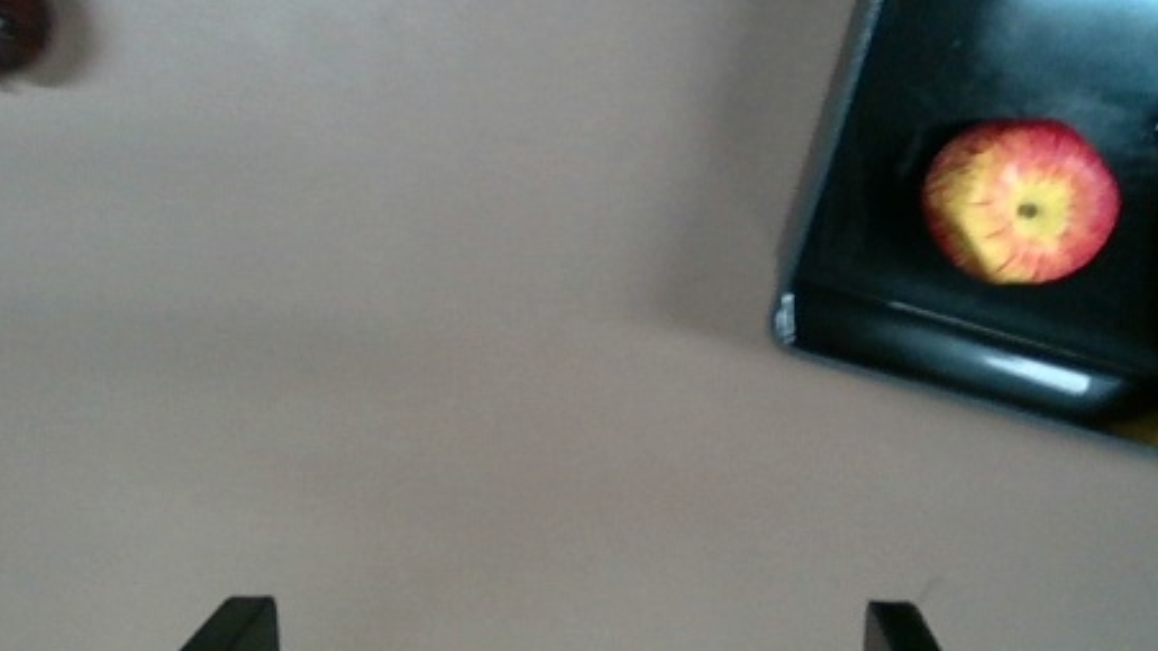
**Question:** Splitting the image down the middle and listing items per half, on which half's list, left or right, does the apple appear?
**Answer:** Right.

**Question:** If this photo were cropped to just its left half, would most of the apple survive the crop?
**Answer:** No.

